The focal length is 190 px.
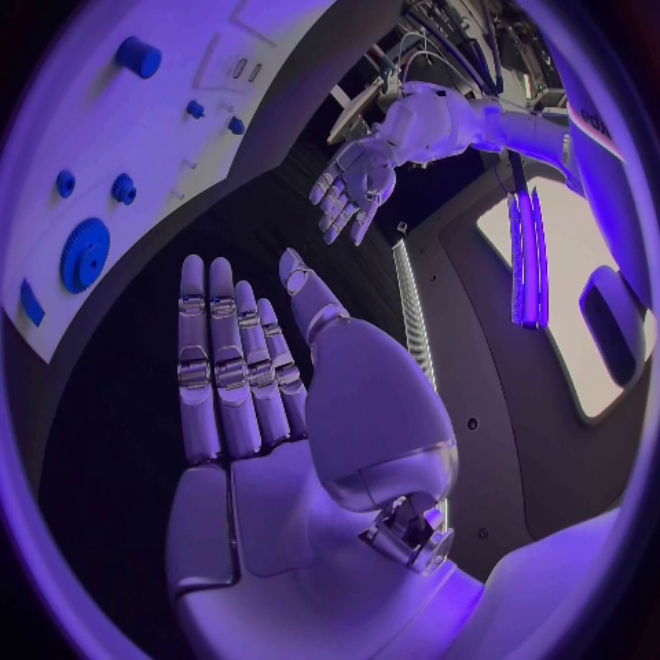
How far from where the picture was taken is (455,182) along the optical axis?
2.112 m

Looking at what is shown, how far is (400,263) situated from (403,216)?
686 mm

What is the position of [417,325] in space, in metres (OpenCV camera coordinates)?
(0.996, -0.041, 1.844)

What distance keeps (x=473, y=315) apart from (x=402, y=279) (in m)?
1.178

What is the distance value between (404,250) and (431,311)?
1268 mm

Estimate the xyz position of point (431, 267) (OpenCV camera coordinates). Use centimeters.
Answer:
(135.9, -64.0, 208.6)

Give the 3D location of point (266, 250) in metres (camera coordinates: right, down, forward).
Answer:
(-0.306, -0.331, 0.905)

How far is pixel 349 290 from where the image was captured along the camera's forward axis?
135.5 centimetres

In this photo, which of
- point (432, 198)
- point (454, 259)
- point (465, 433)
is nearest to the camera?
point (465, 433)

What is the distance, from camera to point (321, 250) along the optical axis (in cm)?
127.8

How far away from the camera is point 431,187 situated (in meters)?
2.313

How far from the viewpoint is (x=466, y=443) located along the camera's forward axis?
972mm

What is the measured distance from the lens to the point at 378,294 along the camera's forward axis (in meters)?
1.734

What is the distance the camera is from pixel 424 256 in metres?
2.288

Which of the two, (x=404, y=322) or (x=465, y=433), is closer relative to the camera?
(x=465, y=433)

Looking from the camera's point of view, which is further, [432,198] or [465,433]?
[432,198]

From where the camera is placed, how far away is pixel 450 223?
2095 mm

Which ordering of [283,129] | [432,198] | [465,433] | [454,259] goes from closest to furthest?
[283,129], [465,433], [454,259], [432,198]

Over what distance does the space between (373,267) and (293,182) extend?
1055 mm

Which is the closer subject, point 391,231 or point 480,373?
point 480,373

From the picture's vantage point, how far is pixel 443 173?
2.107 metres

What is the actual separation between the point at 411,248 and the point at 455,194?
43.58 inches

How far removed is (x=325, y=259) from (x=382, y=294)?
797 millimetres
